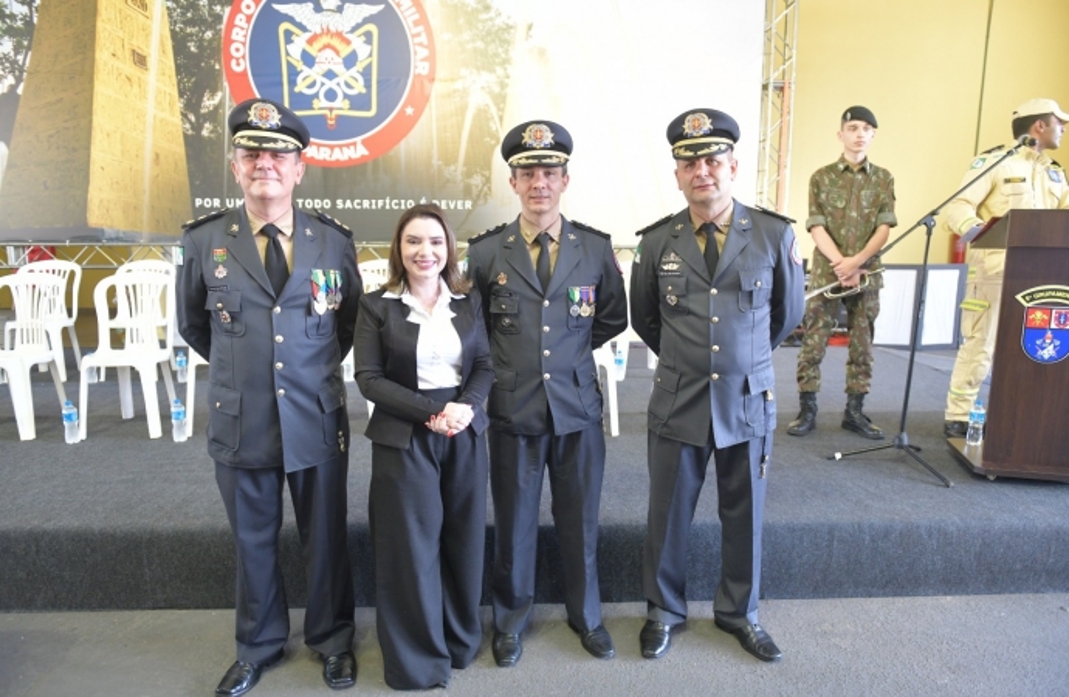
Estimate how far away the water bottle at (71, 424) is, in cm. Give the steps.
Endpoints: (68, 399), (72, 444)
Actual size: about 23.0 cm
Size in the image = sqrt((72 - 68)^2 + (444 - 399)^2) = 45 px
Focal length: about 650 px
Distance from the camera = focal length * actual size / size in the image = 650 * 23.0 / 45 = 332.2 cm
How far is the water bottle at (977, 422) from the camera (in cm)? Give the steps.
Endpoints: (979, 399), (973, 445)
Actual size: about 22.6 cm
Size in the image = sqrt((979 - 973)^2 + (445 - 399)^2) = 46 px
Distance from the camera = focal length * actual size / size in the image = 650 * 22.6 / 46 = 319.3 cm
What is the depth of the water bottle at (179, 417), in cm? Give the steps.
Endpoints: (177, 397), (179, 442)
Actual size: about 23.3 cm
Size in the image = sqrt((179 - 177)^2 + (442 - 397)^2) = 45 px
Distance from the camera = focal length * actual size / size in the image = 650 * 23.3 / 45 = 336.6 cm
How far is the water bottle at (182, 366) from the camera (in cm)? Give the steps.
Endpoints: (181, 349), (181, 382)
Actual size: about 22.5 cm
Size in the image = 382 - 349 = 33 px
Distance from the camera = focal length * actual size / size in the image = 650 * 22.5 / 33 = 443.2 cm
